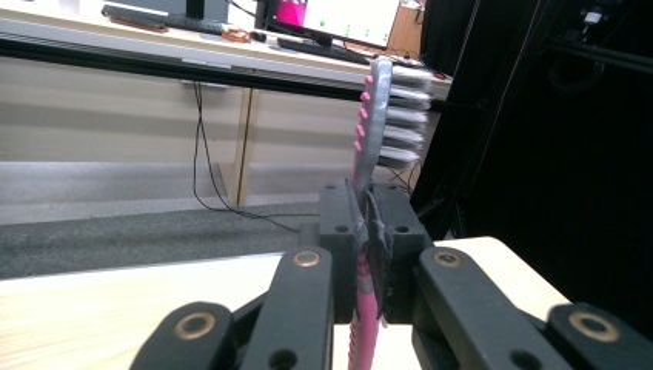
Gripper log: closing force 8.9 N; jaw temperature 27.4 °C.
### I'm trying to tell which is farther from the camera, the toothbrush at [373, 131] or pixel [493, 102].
Pixel [493, 102]

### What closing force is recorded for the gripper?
The recorded closing force of the gripper is 8.9 N.

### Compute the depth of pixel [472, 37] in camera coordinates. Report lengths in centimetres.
127 cm

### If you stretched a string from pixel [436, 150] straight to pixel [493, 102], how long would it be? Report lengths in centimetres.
29 cm

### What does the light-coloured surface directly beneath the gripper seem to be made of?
It seems to be made of wood or a wood-like laminate.

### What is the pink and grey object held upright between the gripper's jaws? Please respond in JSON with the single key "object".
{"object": "toothbrush"}

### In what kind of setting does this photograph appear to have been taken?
It appears to have been taken in an indoor workspace with desks and computer equipment.

